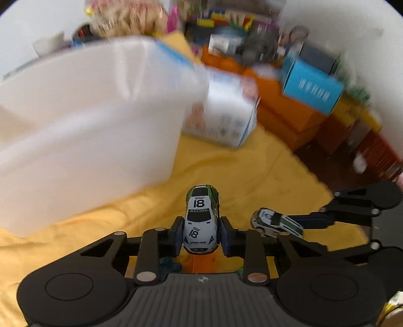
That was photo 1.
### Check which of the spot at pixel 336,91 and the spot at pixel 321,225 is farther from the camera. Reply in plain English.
The spot at pixel 336,91 is further away.

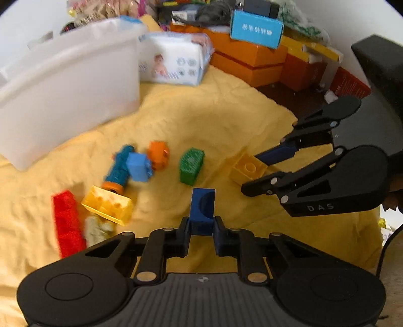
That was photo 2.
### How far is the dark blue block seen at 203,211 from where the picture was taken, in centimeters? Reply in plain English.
About 14.2 centimetres from the camera.

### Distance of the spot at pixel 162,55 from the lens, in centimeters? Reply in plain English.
28.1 centimetres from the camera.

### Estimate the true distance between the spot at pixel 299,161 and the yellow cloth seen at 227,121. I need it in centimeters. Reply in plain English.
I get 12.1 centimetres.

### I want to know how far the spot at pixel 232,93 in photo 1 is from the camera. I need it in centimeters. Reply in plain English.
23.7 centimetres.

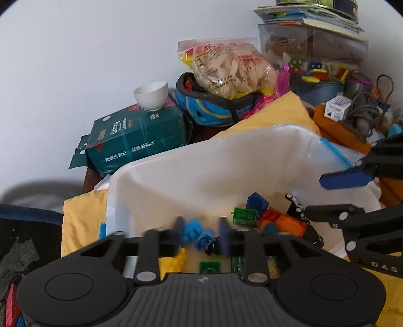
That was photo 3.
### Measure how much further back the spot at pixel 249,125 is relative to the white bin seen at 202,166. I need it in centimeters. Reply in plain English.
Around 16.0 centimetres deeper.

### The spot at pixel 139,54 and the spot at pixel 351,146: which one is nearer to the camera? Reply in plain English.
Going with the spot at pixel 351,146.

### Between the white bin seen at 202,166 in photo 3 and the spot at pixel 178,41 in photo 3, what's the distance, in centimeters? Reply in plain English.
Estimated: 46.0 centimetres.

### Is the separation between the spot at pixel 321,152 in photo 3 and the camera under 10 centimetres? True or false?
False

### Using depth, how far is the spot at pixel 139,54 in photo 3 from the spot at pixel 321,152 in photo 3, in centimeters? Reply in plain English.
About 53.9 centimetres, straight-line.

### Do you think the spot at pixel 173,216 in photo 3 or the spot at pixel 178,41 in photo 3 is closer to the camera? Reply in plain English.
The spot at pixel 173,216 in photo 3, by the look of it.

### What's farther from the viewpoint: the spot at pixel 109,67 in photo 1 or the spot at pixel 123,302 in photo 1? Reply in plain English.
The spot at pixel 109,67 in photo 1 is further.

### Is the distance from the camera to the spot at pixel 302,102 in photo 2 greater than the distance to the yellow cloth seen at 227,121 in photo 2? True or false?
True

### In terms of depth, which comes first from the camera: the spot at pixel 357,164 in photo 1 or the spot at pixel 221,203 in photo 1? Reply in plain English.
That's the spot at pixel 221,203 in photo 1.

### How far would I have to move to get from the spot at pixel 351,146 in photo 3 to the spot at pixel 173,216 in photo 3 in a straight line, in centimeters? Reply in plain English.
Just about 40.7 centimetres.

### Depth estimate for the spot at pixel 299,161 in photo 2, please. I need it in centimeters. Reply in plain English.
It's roughly 23.5 centimetres from the lens.

